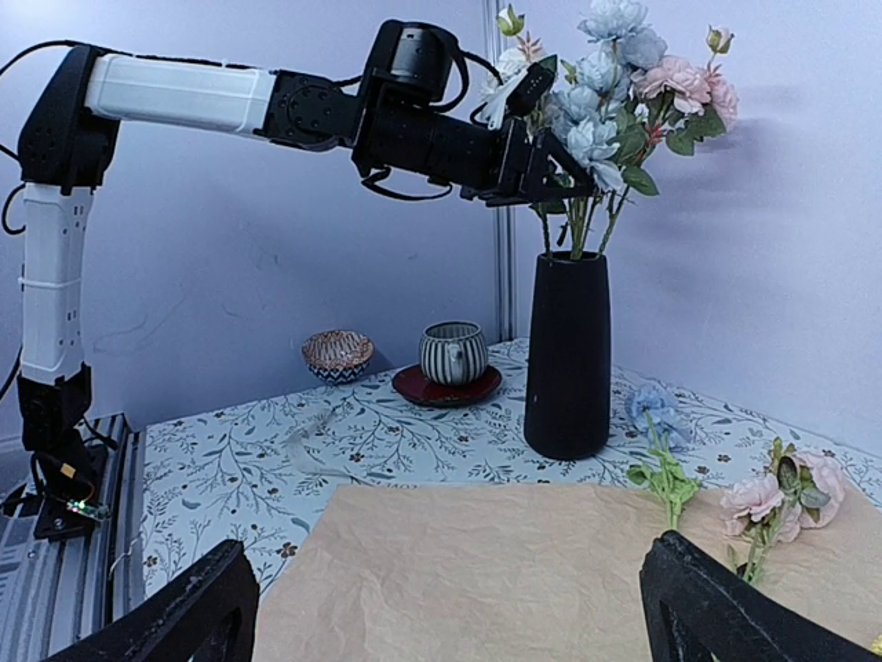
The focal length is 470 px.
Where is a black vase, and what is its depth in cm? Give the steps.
Pixel: (571, 368)
Edges: (530, 354), (610, 359)
Size in pixels = √((610 - 530)² + (359 - 354)²) = 80 px
Physical size ≈ 8.4 cm
Depth = focal length × physical size / size in pixels = 470 × 8.4 / 80 = 49.4 cm
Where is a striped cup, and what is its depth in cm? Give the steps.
Pixel: (455, 357)
Edges: (421, 353), (487, 353)
Size in pixels = 487 - 421 = 66 px
Physical size ≈ 9.3 cm
Depth = focal length × physical size / size in pixels = 470 × 9.3 / 66 = 66.2 cm
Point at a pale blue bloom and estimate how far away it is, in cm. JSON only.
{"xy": [613, 19], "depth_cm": 32.9}
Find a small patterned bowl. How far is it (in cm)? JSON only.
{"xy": [323, 355], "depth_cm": 76.4}
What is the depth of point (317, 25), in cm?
63.7
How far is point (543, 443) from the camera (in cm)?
48.4
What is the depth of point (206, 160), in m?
0.610
